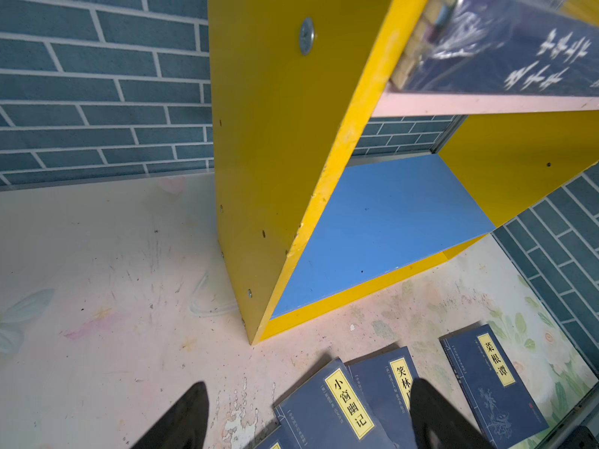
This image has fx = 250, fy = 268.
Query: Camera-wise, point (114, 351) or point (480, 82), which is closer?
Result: point (480, 82)
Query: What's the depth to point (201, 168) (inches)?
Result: 24.0 inches
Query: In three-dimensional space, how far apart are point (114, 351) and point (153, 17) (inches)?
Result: 17.5 inches
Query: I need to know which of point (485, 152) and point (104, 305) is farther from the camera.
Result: point (485, 152)
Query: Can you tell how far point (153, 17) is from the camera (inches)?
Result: 14.8 inches
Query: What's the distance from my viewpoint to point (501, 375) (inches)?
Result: 18.6 inches
